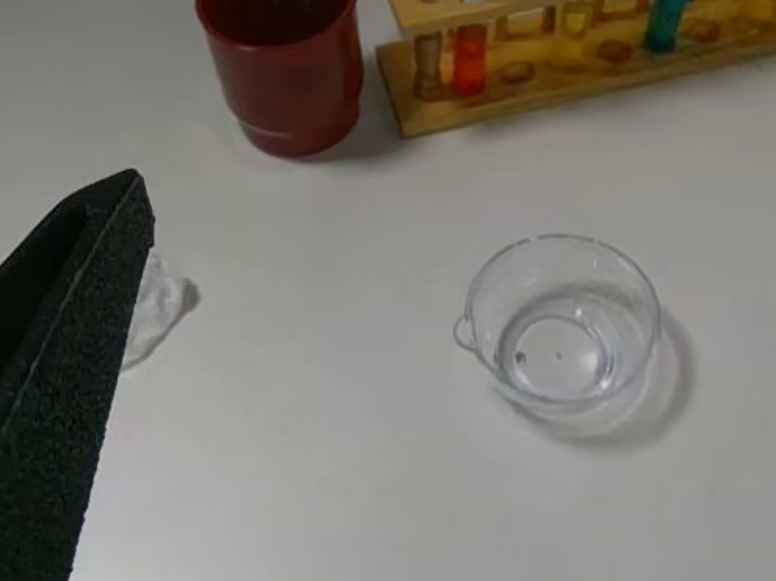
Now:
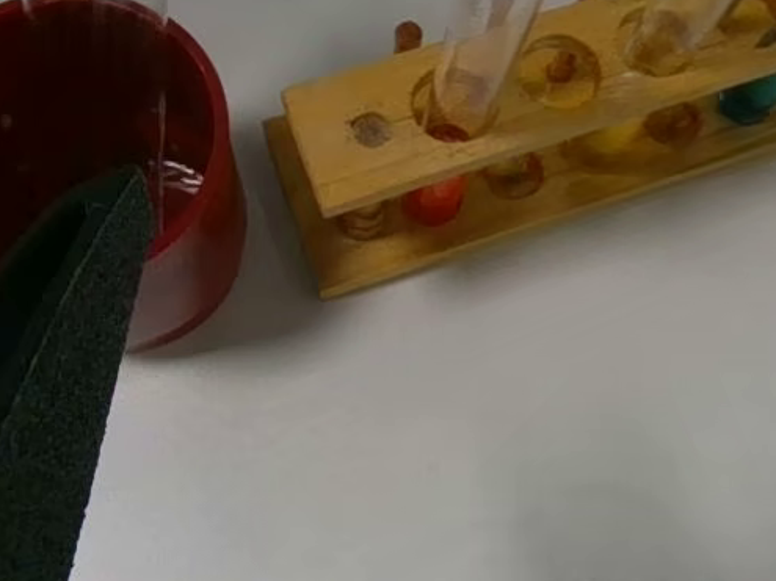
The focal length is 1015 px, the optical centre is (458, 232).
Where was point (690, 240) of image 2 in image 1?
[625, 117]
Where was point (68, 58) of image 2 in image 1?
out of view
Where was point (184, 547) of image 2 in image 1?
[316, 251]
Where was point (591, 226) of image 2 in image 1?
[565, 108]
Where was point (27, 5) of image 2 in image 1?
out of view
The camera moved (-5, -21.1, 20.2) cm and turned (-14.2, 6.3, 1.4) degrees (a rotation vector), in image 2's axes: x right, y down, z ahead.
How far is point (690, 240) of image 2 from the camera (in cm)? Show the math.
Match in image 1: (625, 117)
Lens distortion: small
With the camera's turn undone = (625, 117) rotated by (14.2, -6.3, -1.4) degrees = (512, -151)
Disparity in y = -151 - 240 = -391 px
Pixels from centre = -151 - 232 = -383 px
Depth = (focal length × move down - pixels from centre × move ahead) / disparity = (1015 × (-21.1) - (-383) × 20.2) / (-391) = (-21416.5 - (-7736.6)) / (-391) = -13679.9 / (-391) = 35.0 cm
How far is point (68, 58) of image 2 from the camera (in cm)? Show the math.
Match in image 1: out of view, so can't triangulate
Depth by eye ≈ 27.3 cm
